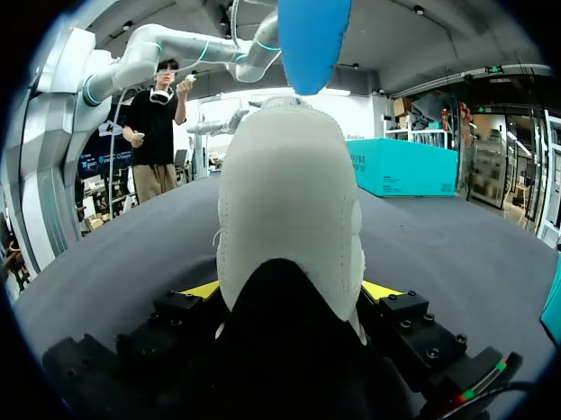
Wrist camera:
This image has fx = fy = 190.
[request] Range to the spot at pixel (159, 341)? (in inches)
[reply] 1.8in
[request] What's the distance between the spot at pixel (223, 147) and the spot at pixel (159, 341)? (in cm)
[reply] 487.6cm
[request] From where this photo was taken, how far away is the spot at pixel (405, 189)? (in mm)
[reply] 395mm
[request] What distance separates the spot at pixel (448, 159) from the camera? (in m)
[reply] 0.363m
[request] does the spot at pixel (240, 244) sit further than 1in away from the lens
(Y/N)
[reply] Y
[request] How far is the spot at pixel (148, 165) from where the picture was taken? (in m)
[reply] 1.061m
